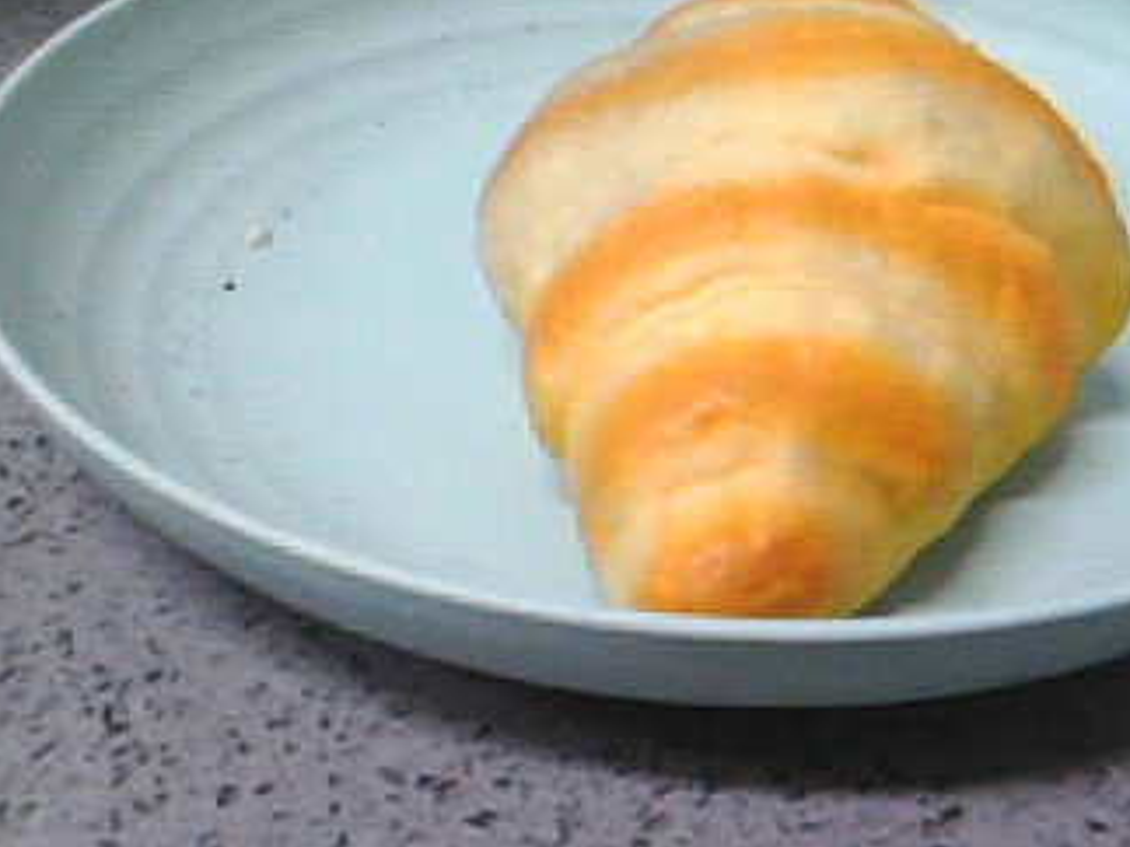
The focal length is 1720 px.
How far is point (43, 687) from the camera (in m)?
0.183
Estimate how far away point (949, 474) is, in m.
0.194
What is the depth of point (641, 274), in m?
0.193
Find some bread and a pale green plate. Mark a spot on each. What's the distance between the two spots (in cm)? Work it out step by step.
Bread: pixel (785, 278), depth ~ 18.8 cm
Pale green plate: pixel (145, 257), depth ~ 24.0 cm
Difference in the image plane ~ 8.9 cm
Depth difference = 24.0 - 18.8 = 5.2 cm
Total distance = sqrt(difference in the image plane**2 + depth difference**2) = sqrt(8.9**2 + 5.2**2) = 10.3 cm
